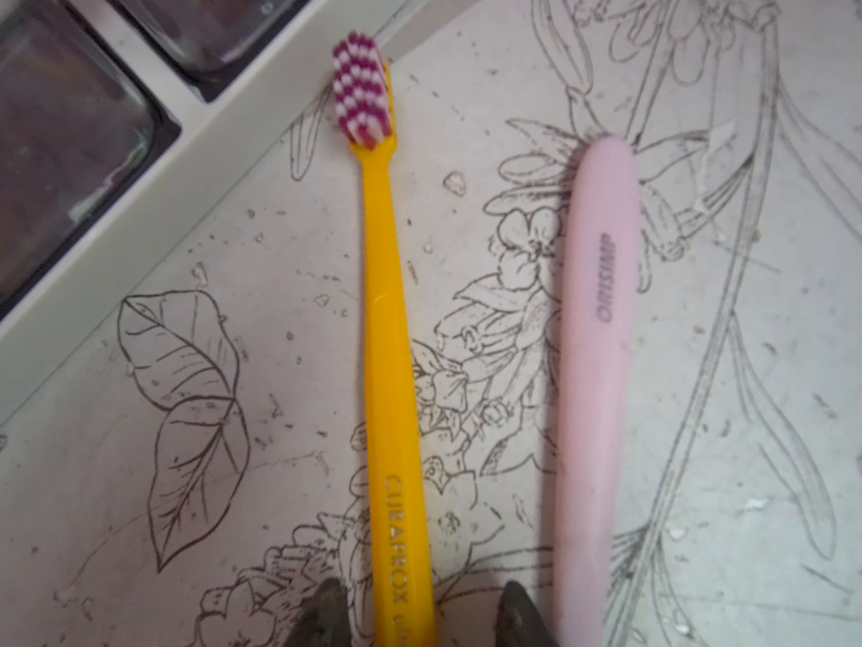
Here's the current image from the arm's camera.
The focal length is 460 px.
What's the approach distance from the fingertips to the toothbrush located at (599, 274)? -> 32 mm
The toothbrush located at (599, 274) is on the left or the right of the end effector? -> right
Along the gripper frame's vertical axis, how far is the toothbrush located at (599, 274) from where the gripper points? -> 56 mm up
